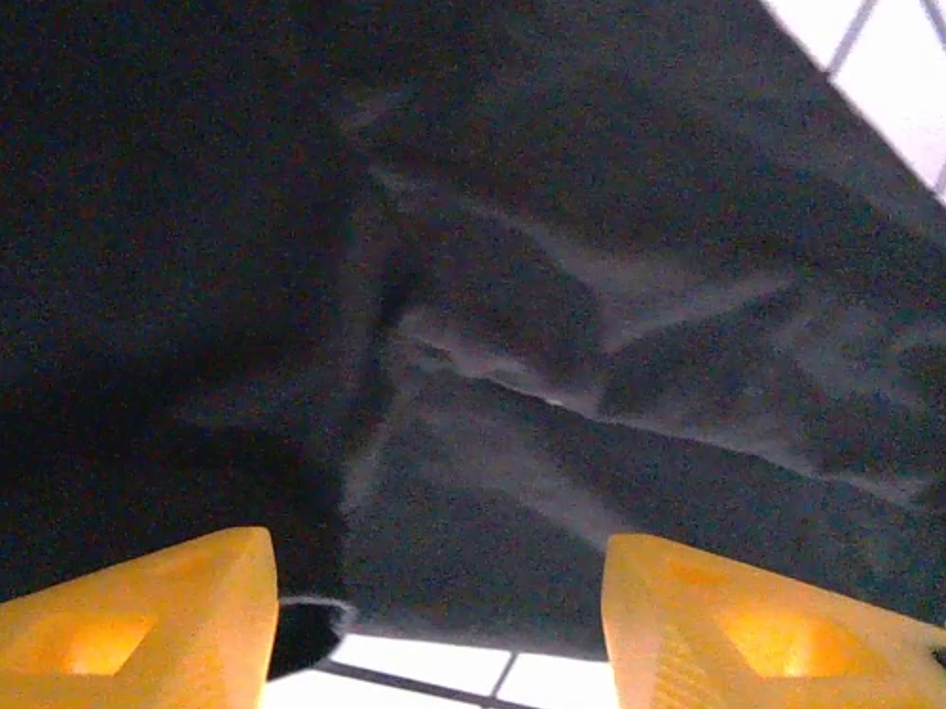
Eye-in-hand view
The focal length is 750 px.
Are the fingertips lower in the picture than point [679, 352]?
yes

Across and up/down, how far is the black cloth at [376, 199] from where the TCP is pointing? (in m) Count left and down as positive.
0.013, -0.019

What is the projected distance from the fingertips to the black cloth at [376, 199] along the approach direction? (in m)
0.085

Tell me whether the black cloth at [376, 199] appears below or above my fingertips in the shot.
above

